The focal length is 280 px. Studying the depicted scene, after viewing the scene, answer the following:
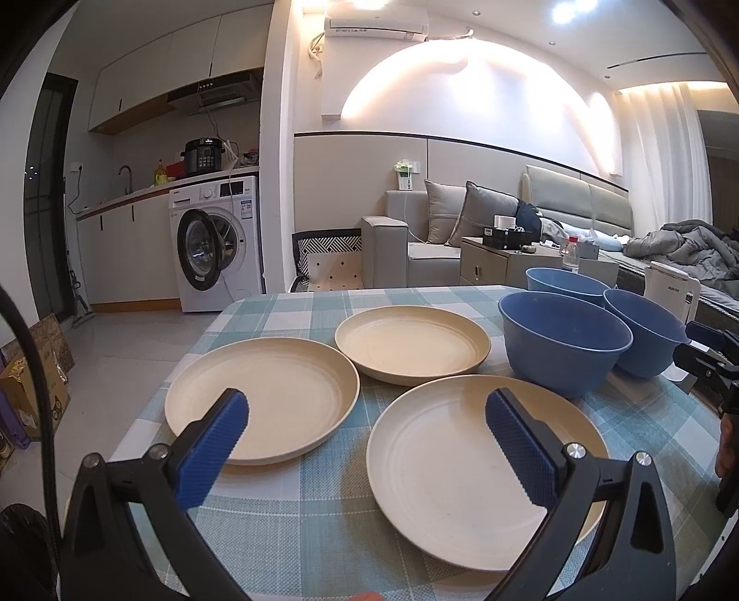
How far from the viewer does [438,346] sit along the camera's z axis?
0.372 metres

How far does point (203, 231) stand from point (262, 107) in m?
0.826

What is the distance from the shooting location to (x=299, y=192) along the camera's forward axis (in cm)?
200.4

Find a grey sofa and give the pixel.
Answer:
(415, 244)

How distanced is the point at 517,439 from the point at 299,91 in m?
2.474

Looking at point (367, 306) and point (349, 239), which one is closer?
point (367, 306)

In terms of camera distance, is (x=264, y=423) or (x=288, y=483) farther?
(x=264, y=423)

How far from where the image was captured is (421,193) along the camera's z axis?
76.57 inches

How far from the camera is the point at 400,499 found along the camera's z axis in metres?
0.158

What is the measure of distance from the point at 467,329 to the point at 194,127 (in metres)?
2.549

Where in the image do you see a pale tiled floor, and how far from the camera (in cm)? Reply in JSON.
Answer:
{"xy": [124, 333], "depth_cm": 135.0}

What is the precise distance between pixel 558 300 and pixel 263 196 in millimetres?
1603

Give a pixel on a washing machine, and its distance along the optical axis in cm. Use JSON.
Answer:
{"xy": [216, 244], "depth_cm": 130.0}

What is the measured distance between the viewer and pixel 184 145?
1.717 metres

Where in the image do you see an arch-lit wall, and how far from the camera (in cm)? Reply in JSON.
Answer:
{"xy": [462, 93], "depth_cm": 182.9}

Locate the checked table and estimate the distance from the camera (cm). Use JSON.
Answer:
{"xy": [295, 531], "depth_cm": 13.7}

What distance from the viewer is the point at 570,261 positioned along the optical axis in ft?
2.618

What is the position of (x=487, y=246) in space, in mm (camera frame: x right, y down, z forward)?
(468, -236, 1013)

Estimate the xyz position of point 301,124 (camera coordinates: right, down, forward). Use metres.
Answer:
(-0.511, -1.418, 1.829)

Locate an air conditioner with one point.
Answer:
[375, 19]

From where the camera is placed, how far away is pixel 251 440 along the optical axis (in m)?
0.214

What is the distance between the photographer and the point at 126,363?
1052mm

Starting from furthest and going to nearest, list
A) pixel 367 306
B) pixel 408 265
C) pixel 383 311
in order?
pixel 408 265 → pixel 367 306 → pixel 383 311
